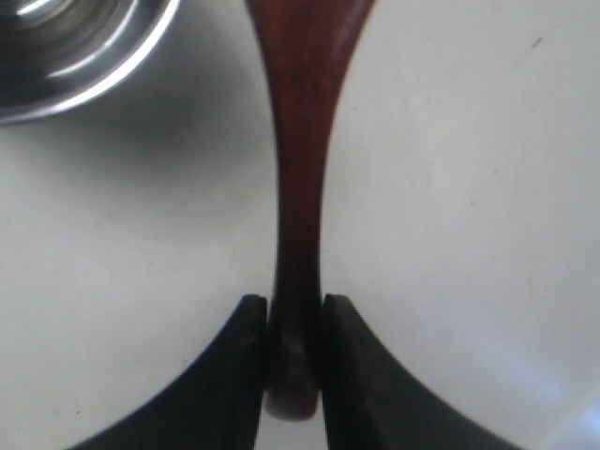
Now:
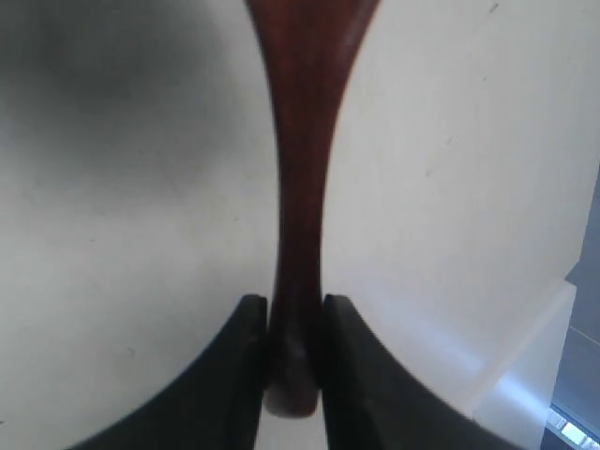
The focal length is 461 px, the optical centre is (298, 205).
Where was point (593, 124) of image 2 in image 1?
out of view
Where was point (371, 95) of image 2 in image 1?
[408, 129]
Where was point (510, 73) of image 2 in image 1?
[563, 99]
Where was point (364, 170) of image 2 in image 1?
[405, 196]
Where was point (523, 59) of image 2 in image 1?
[577, 84]
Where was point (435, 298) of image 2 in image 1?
[495, 322]
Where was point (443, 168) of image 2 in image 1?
[493, 193]
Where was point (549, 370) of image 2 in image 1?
out of view
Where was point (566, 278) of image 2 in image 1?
out of view
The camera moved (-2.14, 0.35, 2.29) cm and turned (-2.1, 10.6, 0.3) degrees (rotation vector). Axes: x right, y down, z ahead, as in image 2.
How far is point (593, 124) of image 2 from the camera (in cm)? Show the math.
Same point in image 1: out of view, so can't triangulate
Estimated depth ~ 40.0 cm
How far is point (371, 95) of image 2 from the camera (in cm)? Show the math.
Same point in image 1: (408, 129)
Lens distortion: small
Corrected for the turn = (408, 129) rotated by (2.1, -10.6, -0.3) degrees = (321, 113)
Parallax in x = 321 - 371 = -50 px
Pixels from centre = 321 - 298 = 23 px
Depth = (focal length * move right - pixels from centre * move ahead) / parallax = (461 * (-2.14) - 23 * 2.29) / (-50) = (-986.54 - 52.67) / (-50) = -1039.21 / (-50) = 20.8 cm
